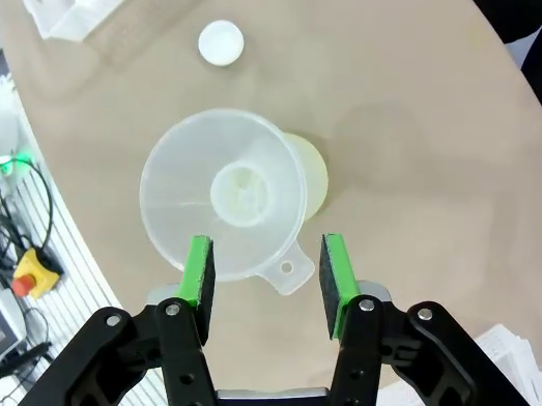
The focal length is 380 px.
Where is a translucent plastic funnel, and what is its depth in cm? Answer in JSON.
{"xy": [223, 177], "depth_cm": 26.4}
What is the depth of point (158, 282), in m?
0.463
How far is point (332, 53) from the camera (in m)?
0.404
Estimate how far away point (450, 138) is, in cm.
37.4
